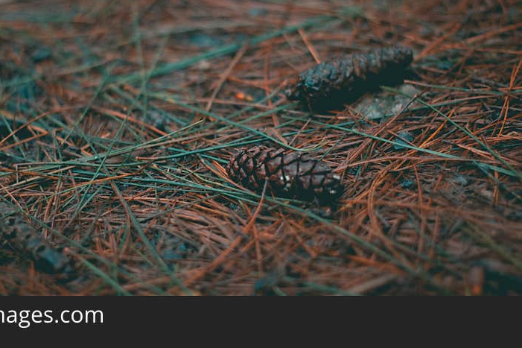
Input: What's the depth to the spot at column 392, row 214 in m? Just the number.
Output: 0.277
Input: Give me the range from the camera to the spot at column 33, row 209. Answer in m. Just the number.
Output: 0.303
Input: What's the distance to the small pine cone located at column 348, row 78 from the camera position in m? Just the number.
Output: 0.325
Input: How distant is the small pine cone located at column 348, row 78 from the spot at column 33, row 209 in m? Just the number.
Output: 0.206
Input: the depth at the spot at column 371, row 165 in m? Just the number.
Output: 0.301
